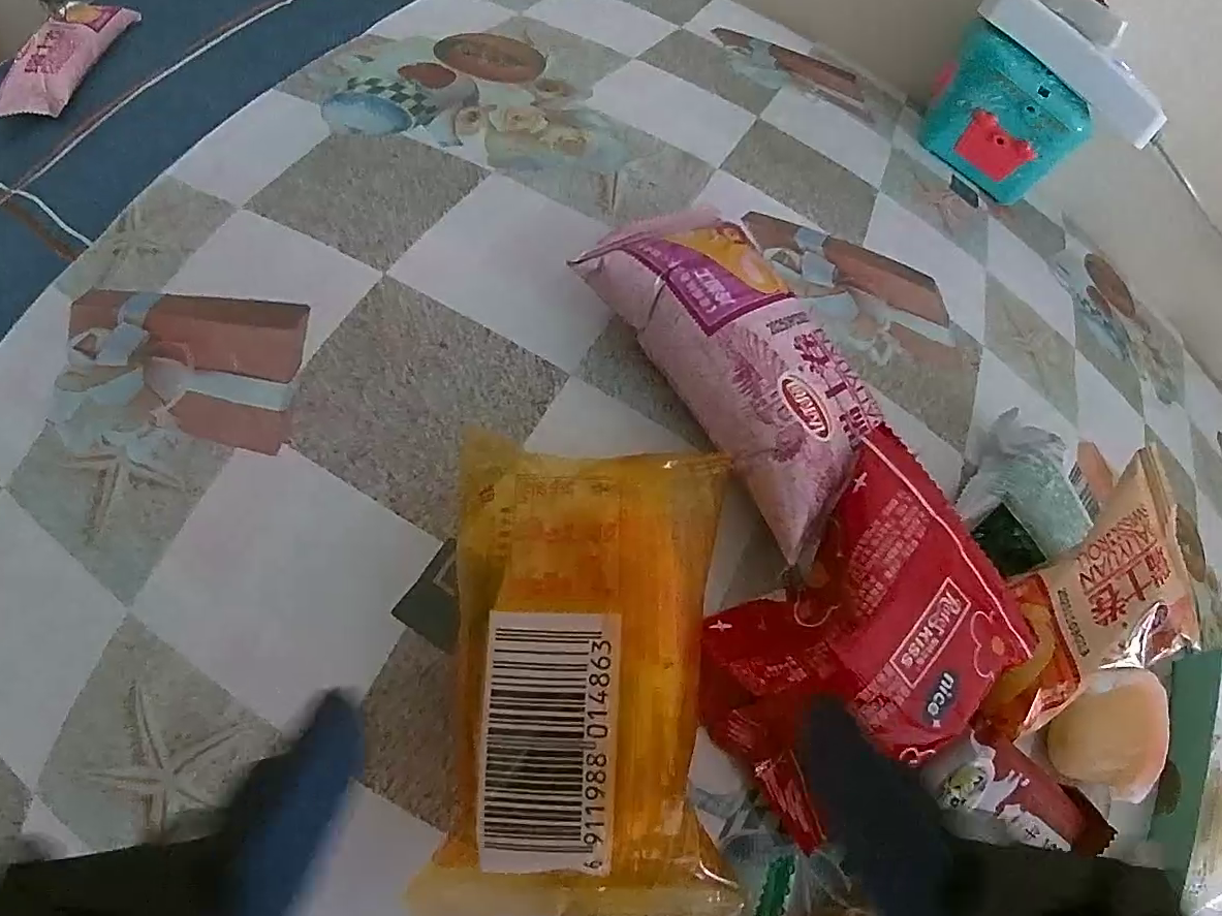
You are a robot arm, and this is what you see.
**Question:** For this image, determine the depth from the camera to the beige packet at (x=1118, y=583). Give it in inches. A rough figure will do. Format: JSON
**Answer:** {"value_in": 5}

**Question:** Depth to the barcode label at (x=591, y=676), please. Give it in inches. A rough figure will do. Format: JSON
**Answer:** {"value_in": 4}

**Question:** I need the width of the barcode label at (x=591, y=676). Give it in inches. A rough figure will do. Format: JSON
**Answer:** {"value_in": 1}

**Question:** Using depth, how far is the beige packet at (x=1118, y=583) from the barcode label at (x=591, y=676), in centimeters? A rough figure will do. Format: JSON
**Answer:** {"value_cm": 15}

